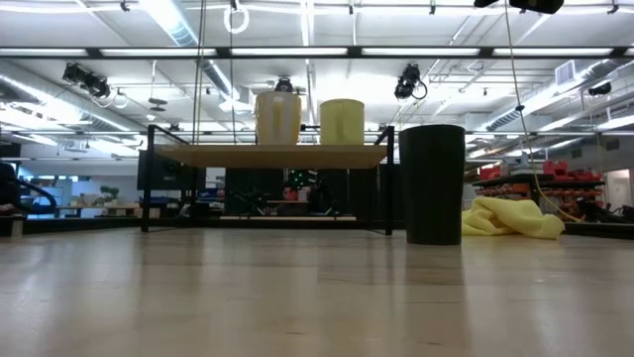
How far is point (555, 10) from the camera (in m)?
0.358
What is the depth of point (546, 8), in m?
0.367
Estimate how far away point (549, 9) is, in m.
0.365
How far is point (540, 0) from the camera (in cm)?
37.2
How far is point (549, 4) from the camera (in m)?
0.367
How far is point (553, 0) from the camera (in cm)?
34.9
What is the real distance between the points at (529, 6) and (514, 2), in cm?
1.9
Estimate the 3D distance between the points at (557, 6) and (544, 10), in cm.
1.7
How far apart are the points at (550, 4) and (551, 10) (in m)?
0.011
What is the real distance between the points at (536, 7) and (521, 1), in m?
0.022
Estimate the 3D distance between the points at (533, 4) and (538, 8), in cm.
0.8
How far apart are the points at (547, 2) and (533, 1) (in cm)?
1.4
